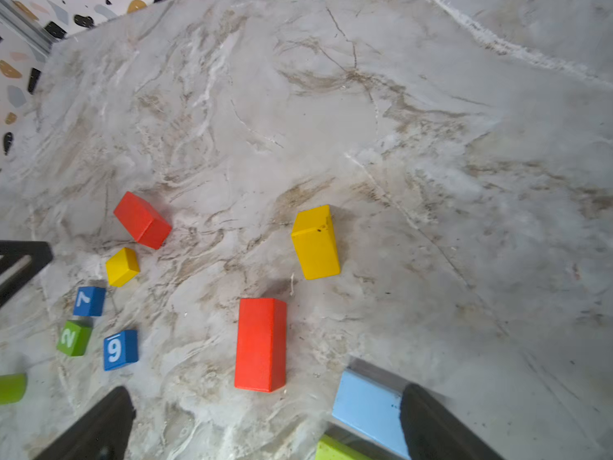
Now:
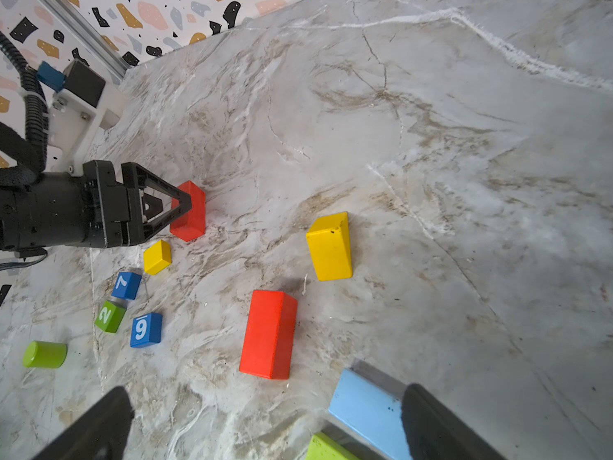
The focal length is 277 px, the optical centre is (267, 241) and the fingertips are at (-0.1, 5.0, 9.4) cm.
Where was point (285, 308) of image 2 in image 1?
[276, 314]
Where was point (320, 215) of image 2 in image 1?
[300, 210]
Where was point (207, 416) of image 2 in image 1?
[202, 434]
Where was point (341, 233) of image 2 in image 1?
[327, 230]
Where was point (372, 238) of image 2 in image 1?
[357, 232]
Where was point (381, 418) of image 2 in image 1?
[383, 415]
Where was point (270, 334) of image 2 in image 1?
[264, 344]
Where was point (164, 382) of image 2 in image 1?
[149, 403]
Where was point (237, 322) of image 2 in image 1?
[223, 330]
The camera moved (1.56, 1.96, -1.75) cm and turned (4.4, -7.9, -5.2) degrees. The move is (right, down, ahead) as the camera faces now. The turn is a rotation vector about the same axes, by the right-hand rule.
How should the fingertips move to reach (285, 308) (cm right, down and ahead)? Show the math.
Match in image 1: (276, 314)
Lens distortion: small
Without the rotation = (276, 314) rotated by (-4.4, 7.9, 5.2) degrees = (307, 341)
Parallax in y = 341 - 308 = 33 px
Pixels from centre = 341 - 241 = 100 px
Depth = (focal length * move down - pixels from centre * move ahead) / parallax = (277 * 1.96 - 100 * (-1.75)) / 33 = (542.92 - (-175)) / 33 = 717.92 / 33 = 21.8 cm
Right of the camera: about 1.5 cm
Down from the camera: about 4.9 cm
Offset = (right, down, depth) - fingertips = (1.5, 4.9, 21.8) - (-0.1, 5.0, 9.4) = (1.6, -0.1, 12.4) cm
Between the fingers? no
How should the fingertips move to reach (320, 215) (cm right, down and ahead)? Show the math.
Match in image 1: (300, 210)
Lens distortion: small
Without the rotation = (300, 210) rotated by (-4.4, 7.9, 5.2) degrees = (341, 236)
Parallax in x = 341 - 320 = 21 px
Pixels from centre = 341 - 267 = 74 px
Depth = (focal length * move right - pixels from centre * move ahead) / parallax = (277 * 1.56 - 74 * (-1.75)) / 21 = (432.12 - (-129.5)) / 21 = 561.62 / 21 = 26.7 cm
Right of the camera: about 5.1 cm
Down from the camera: about -2.3 cm
Offset = (right, down, depth) - fingertips = (5.1, -2.3, 26.7) - (-0.1, 5.0, 9.4) = (5.2, -7.3, 17.3) cm
Between the fingers? no
